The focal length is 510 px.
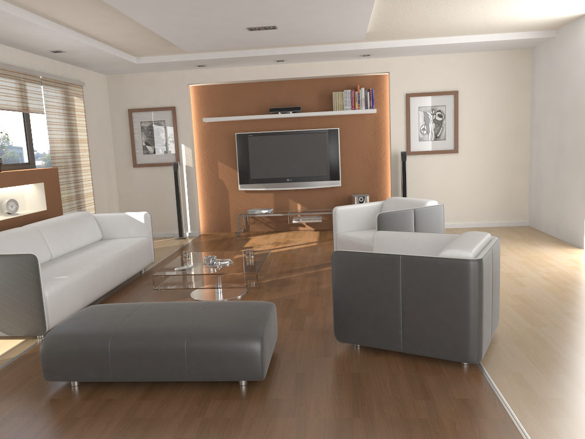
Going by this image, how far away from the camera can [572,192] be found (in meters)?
6.01

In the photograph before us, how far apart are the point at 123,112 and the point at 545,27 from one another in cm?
589

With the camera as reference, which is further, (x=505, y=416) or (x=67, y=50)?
(x=67, y=50)

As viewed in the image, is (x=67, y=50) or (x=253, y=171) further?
(x=253, y=171)

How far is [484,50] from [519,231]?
2562 mm

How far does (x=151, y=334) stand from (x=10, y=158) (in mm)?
4012

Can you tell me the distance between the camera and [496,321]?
3.34 meters

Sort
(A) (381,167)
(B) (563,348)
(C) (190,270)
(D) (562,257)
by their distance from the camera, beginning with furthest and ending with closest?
(A) (381,167) → (D) (562,257) → (C) (190,270) → (B) (563,348)

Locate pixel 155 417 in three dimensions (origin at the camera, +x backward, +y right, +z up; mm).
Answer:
(-2569, -694, -1004)

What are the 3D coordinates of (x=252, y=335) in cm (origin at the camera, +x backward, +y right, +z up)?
(-277, -22, -64)

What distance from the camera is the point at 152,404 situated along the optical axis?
8.85 feet

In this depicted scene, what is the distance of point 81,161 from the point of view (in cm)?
679

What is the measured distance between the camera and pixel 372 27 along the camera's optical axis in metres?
5.66

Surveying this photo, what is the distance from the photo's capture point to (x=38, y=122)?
6.31 metres

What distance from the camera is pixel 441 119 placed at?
7.33 metres

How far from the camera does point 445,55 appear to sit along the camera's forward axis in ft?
23.6

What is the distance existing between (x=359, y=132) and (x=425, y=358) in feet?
16.7

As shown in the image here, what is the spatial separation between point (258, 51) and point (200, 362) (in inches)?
192

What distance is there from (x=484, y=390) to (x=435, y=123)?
530 cm

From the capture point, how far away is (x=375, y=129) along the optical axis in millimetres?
7681

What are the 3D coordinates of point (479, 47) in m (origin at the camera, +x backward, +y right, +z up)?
(-6.83, 2.52, 2.31)

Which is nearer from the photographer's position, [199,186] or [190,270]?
[190,270]

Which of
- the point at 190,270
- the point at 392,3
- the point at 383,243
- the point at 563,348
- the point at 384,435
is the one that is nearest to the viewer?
the point at 384,435
